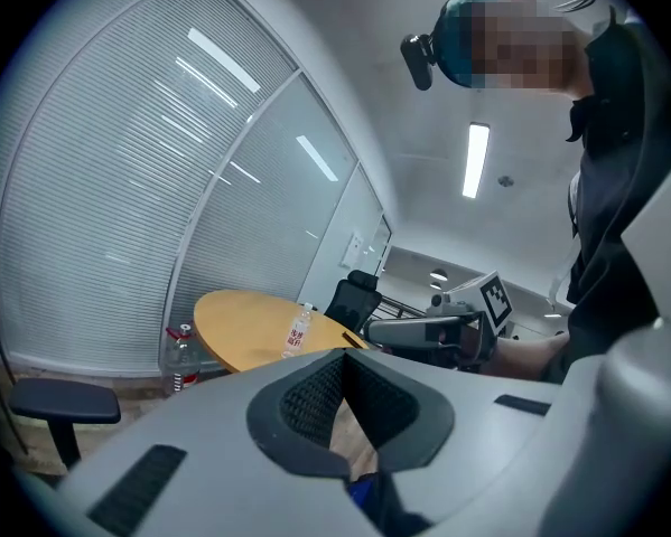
The extra depth of pixel 469,210 over pixel 464,143 is 104 centimeters.
Weighing pixel 206,147 against pixel 339,197 for camera distance, the nearer is pixel 206,147.
By my estimate, pixel 388,238 is 316 centimeters from the camera.
